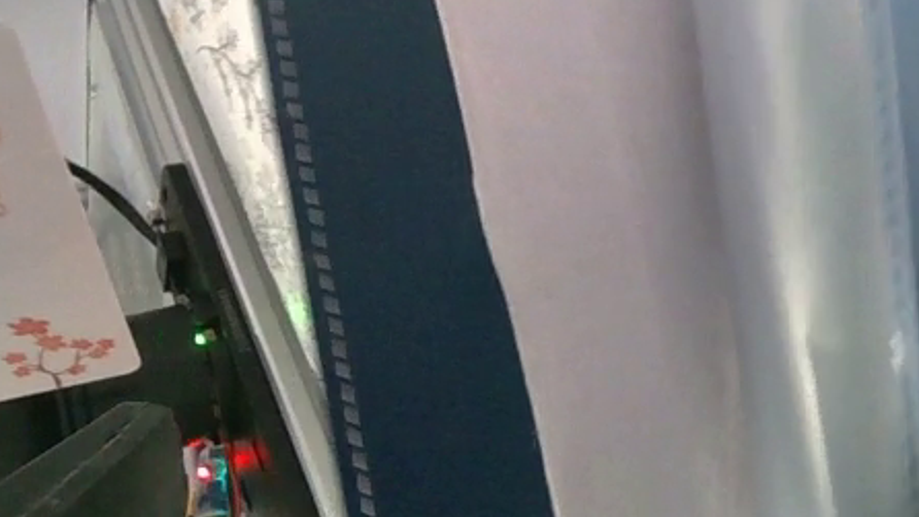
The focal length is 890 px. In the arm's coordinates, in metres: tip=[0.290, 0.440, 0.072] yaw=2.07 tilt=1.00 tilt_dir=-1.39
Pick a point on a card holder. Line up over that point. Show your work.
Card holder: pixel (419, 351)
Going straight down, the gripper lands at: (557, 427)
Offset right in the image ≈ -0.021 m
Offset up in the image ≈ 0.003 m
Image right, in the arm's axes = (cos(yaw), sin(yaw)) = (cos(2.07), sin(2.07)) = (-0.479, 0.878)
Image up, in the arm's axes = (-sin(yaw), cos(yaw)) = (-0.878, -0.479)
Move = offset right * image right + offset up * image up = -0.021 * (-0.479, 0.878) + 0.003 * (-0.878, -0.479) = (0.007, -0.020) m
New position = tip + move = (0.290, 0.440) + (0.007, -0.020) = (0.297, 0.420) m
Length of the move = sqrt(0.007^2 + (-0.020)^2) = 0.021 m
Lined up before the move (within 0.02 m)? 0.021 >= 0.02, so no
